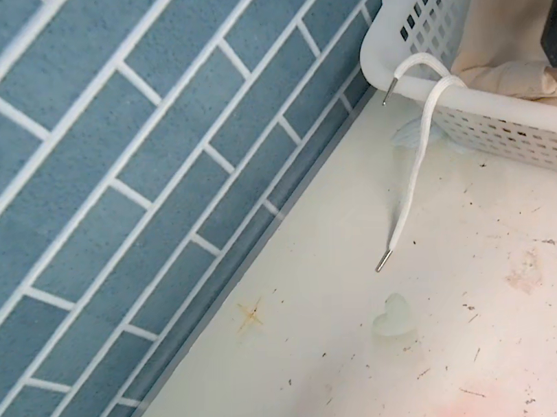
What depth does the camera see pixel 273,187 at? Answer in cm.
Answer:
roughly 46 centimeters
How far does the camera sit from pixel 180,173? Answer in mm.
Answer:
roughly 402 millimeters
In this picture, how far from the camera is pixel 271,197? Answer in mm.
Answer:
roughly 466 millimeters
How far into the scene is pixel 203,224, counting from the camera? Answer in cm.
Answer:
roughly 43 centimeters
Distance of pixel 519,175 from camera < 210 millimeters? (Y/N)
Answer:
N
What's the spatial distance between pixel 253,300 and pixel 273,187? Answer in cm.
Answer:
roughly 11 centimeters
